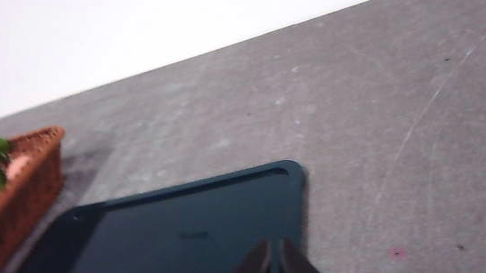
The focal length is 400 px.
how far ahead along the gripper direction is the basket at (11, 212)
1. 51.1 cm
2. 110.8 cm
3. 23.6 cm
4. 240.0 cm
3
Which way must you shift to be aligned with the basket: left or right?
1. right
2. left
2
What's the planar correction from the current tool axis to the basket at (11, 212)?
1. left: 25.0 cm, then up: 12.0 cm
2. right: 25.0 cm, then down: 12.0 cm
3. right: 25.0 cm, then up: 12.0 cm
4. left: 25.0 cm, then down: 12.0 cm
4
